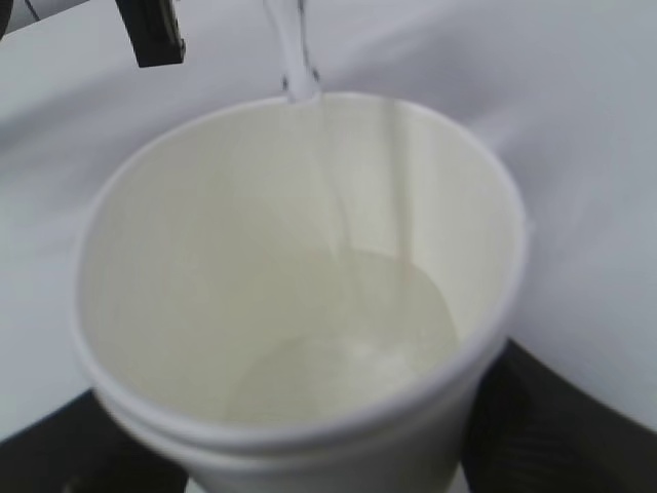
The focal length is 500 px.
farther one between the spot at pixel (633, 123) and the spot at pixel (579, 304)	the spot at pixel (633, 123)
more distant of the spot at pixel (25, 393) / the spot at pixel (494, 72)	the spot at pixel (494, 72)
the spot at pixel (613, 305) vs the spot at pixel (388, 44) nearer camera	the spot at pixel (613, 305)
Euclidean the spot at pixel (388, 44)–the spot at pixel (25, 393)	299 mm
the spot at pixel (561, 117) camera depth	255 mm
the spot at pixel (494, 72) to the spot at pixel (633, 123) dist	88 mm
